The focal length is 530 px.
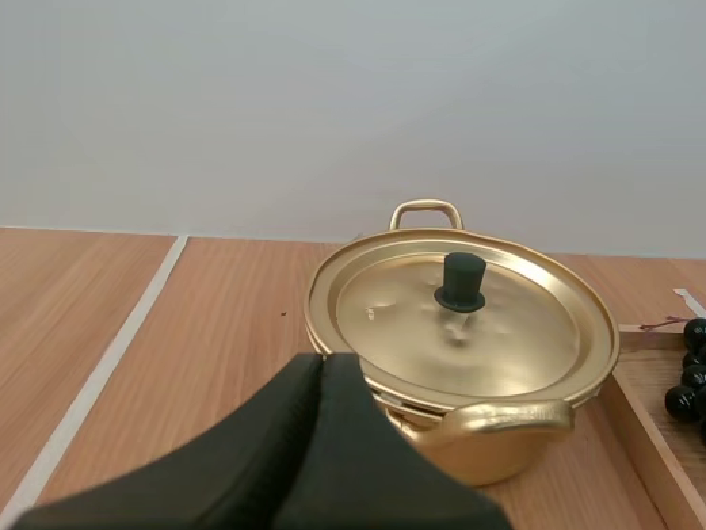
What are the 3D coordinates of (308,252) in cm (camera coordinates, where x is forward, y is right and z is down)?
(48.1, -4.0, -1.1)

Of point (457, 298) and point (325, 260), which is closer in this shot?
point (457, 298)

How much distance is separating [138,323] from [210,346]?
0.195 ft

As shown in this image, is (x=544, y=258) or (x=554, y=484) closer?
(x=554, y=484)

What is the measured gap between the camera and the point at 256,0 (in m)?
0.391

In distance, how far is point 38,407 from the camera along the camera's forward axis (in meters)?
0.310

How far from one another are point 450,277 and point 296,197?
9.28 inches

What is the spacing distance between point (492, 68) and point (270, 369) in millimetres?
287

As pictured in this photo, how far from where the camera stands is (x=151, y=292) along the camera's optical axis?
0.415m

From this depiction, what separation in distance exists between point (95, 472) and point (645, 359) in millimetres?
341

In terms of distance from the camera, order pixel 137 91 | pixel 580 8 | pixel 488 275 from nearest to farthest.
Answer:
pixel 488 275 < pixel 580 8 < pixel 137 91

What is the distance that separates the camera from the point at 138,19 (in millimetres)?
401

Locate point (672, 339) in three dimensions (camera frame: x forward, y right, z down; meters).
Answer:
(0.357, 0.224, 0.053)

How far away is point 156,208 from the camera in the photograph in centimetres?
48.4

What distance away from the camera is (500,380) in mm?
239

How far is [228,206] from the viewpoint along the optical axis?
1.581 ft

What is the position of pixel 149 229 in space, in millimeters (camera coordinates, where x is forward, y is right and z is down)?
(496, -187, -33)

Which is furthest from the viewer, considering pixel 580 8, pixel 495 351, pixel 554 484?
pixel 580 8

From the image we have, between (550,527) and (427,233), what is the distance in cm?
18.6

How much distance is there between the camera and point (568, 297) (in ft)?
0.998

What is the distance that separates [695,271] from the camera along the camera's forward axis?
479 millimetres

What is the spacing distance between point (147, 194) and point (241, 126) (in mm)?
110

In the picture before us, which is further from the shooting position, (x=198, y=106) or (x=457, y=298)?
(x=198, y=106)
